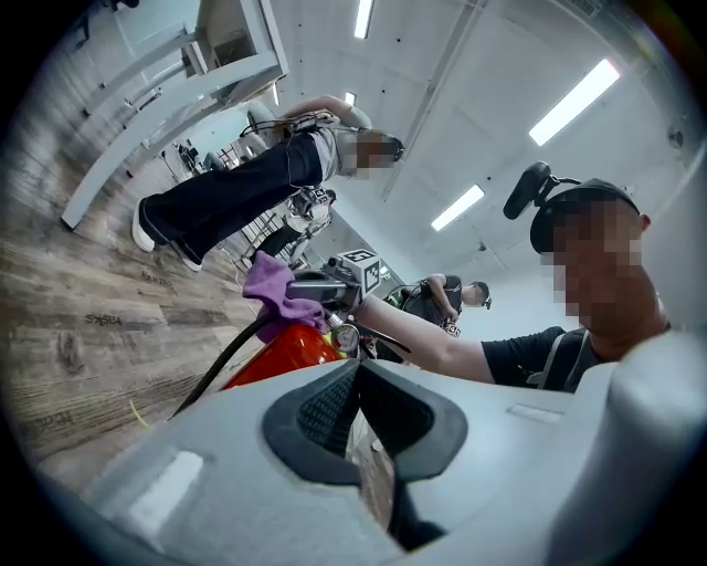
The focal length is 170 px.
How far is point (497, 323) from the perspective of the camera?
175.6 centimetres

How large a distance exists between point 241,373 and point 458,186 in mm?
3392

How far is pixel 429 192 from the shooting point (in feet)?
9.723

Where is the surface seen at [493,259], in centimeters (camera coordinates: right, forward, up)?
(253.8, 258.6, 35.8)

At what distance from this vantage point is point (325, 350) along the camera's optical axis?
19.0 cm

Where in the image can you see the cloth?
(267, 287)

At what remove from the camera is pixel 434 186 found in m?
2.770

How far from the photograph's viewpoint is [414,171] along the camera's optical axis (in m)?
2.883

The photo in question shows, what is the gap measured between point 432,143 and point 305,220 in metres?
2.465

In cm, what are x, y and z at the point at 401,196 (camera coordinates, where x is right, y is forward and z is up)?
(104.9, 357.3, 190.6)

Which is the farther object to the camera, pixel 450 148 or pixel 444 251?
pixel 444 251

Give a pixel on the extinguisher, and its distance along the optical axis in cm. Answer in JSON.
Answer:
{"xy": [286, 353], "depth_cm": 17.4}

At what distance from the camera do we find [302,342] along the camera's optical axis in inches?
7.18

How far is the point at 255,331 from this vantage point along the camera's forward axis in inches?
8.15

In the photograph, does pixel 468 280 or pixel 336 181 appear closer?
pixel 468 280

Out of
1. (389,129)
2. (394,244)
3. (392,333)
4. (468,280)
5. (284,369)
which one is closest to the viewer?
(284,369)

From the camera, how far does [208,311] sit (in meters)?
0.611

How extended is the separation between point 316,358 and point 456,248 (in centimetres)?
380.6

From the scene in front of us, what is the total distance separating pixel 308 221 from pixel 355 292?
6.689 ft
